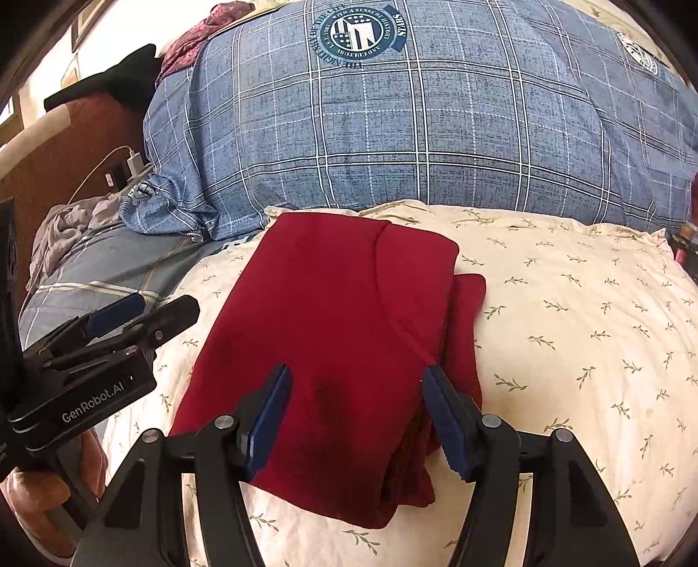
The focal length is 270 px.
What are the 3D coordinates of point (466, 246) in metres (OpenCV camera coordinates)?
(0.134, -0.062, 0.296)

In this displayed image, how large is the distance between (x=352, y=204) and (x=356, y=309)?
283 mm

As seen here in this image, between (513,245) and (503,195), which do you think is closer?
(513,245)

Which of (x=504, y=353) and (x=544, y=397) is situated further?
(x=504, y=353)

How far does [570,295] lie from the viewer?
8.15 inches

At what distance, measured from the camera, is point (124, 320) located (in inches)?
5.92

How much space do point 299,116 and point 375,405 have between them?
422 mm

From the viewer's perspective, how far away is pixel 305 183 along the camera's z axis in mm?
397

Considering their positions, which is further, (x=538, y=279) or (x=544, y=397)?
(x=538, y=279)

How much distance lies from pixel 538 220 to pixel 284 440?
0.406 metres

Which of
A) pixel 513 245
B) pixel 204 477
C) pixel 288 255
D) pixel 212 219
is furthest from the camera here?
pixel 212 219

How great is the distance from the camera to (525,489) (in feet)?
0.379

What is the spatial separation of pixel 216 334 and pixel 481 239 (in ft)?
1.006

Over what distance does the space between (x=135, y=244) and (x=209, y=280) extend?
210 mm

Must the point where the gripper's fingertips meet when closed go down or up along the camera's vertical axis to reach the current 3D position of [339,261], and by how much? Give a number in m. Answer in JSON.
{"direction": "up", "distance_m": 0.066}

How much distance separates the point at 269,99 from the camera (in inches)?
13.62

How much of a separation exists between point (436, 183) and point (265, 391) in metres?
0.365

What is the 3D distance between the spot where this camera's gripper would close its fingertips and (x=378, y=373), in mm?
18

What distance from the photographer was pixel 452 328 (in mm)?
173

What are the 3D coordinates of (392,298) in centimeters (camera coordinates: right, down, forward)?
(2.5, 0.0, 17.5)

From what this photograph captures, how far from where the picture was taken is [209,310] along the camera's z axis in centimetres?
29.2

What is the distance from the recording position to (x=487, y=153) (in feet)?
1.011

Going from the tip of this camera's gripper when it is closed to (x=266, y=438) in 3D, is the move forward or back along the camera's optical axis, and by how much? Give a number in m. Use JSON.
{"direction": "back", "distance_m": 0.052}

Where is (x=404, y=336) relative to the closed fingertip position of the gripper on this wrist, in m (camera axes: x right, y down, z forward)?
(0.028, -0.014, 0.025)

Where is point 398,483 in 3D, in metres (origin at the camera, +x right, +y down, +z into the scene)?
(0.022, 0.094, 0.111)

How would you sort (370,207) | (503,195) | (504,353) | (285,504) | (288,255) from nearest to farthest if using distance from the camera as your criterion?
(285,504), (504,353), (288,255), (503,195), (370,207)

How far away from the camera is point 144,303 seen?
0.557ft
